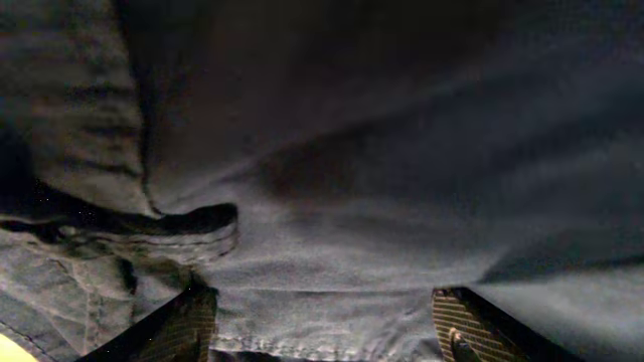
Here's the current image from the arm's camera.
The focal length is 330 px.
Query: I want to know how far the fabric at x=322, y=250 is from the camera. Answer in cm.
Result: Around 8.3 centimetres
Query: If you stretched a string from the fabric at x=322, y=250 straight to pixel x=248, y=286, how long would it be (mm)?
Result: Around 28 millimetres
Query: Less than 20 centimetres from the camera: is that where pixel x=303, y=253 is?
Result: Yes
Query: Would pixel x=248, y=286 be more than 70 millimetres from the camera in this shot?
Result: Yes
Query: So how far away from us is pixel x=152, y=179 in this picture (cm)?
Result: Around 7.1 centimetres
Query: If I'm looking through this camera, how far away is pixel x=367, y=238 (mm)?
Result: Around 79 millimetres
